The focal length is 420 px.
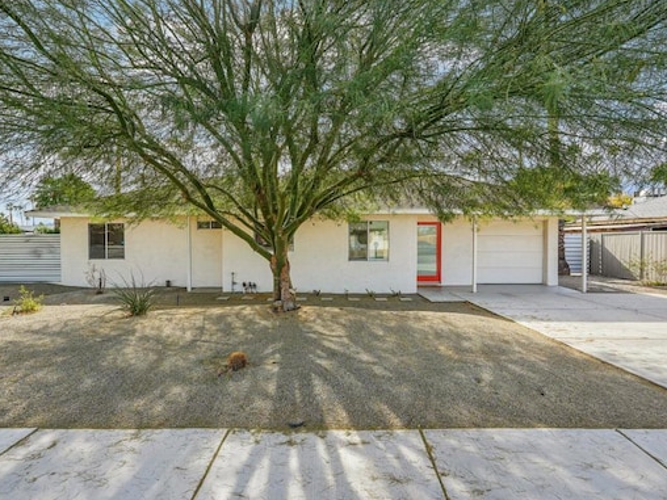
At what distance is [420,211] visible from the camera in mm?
11699

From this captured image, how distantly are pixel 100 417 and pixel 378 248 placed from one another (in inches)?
368

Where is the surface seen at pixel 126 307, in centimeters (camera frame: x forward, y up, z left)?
(857, -115, 414)

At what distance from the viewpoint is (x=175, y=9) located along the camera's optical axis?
525cm

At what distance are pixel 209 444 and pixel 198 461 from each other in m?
0.26

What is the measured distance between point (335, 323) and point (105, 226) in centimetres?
983

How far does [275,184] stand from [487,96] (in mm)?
4852

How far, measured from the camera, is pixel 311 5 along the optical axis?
4.50 m

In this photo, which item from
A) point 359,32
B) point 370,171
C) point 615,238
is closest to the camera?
point 359,32

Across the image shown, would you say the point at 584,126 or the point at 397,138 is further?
the point at 397,138

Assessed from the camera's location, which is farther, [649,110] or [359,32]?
[359,32]

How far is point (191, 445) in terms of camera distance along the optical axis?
11.0 feet

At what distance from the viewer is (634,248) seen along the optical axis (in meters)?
15.4

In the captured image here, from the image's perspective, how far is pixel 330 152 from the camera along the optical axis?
6314 millimetres

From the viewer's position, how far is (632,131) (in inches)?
156

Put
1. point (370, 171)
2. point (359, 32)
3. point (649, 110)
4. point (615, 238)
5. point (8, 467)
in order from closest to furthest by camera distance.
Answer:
1. point (8, 467)
2. point (649, 110)
3. point (359, 32)
4. point (370, 171)
5. point (615, 238)

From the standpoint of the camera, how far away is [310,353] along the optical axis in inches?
226

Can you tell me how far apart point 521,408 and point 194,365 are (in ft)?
12.4

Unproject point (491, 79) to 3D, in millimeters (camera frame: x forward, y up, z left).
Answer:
(3392, 1402, -1300)

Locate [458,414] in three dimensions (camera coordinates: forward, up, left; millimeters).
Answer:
(3927, -1534, -1178)

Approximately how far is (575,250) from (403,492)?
18003 mm

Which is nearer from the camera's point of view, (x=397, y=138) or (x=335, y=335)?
(x=397, y=138)

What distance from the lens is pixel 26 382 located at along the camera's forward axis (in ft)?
15.7
